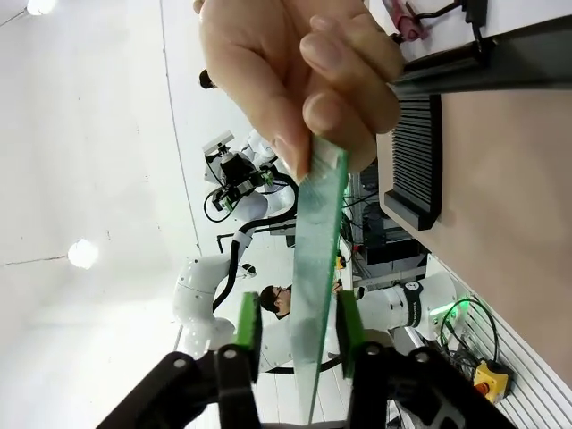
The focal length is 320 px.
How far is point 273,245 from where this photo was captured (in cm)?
490.2

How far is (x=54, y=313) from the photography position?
3.952m

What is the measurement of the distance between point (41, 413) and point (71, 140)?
383.9cm

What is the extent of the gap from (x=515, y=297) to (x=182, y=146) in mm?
4674

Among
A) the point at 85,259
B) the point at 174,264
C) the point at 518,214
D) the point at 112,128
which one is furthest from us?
the point at 174,264

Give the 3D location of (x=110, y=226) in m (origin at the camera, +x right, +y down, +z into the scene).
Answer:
(-2.905, 0.098, 4.765)

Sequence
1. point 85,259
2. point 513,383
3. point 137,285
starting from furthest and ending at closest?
point 137,285 → point 85,259 → point 513,383

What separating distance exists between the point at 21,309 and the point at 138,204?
272.1 cm

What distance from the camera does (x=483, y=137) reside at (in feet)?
1.315

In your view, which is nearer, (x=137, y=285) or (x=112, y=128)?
(x=112, y=128)

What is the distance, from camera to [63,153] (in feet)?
13.579

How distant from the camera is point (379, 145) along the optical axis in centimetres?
83.2

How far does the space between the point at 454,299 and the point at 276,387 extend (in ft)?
9.206

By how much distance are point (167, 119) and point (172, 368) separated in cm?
481.8

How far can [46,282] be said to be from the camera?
14.440 feet

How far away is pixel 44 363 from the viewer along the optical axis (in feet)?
9.815

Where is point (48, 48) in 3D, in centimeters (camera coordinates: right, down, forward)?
(-364.5, -262.4, 344.4)

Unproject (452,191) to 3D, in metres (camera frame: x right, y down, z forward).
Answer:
(0.290, -0.051, 0.515)

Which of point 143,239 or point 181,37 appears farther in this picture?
point 143,239

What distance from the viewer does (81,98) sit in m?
3.906

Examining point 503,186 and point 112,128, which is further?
point 112,128

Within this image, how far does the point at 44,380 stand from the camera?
8.996 feet

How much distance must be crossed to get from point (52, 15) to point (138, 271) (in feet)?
14.875
